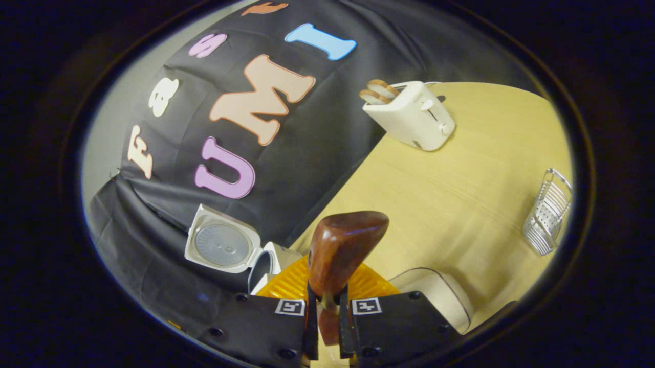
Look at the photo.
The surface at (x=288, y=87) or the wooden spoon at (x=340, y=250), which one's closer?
the wooden spoon at (x=340, y=250)
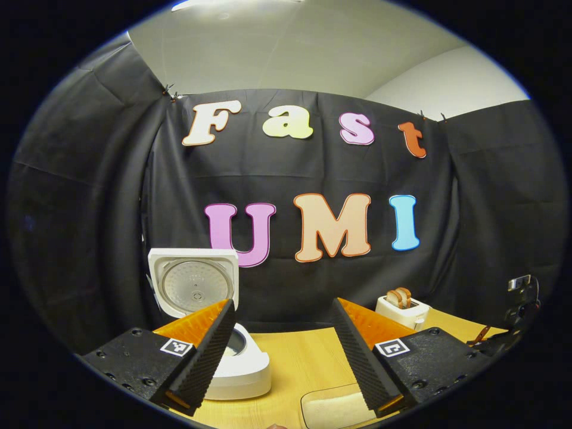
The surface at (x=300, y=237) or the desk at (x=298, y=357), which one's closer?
the desk at (x=298, y=357)
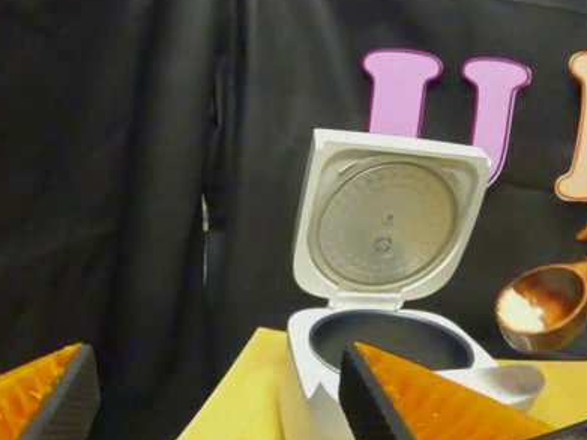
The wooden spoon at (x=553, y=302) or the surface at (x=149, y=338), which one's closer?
the wooden spoon at (x=553, y=302)
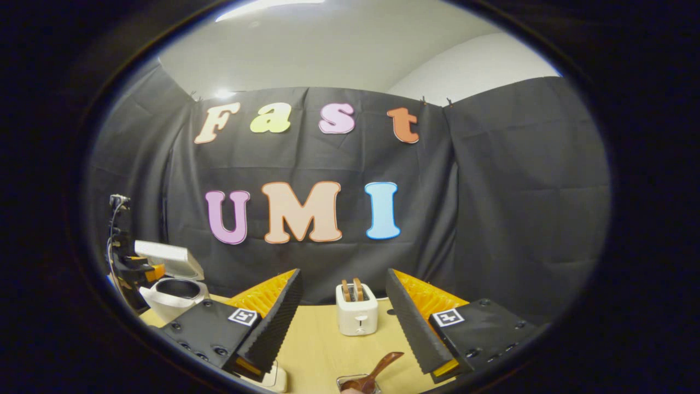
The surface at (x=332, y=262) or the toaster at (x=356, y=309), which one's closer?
the toaster at (x=356, y=309)
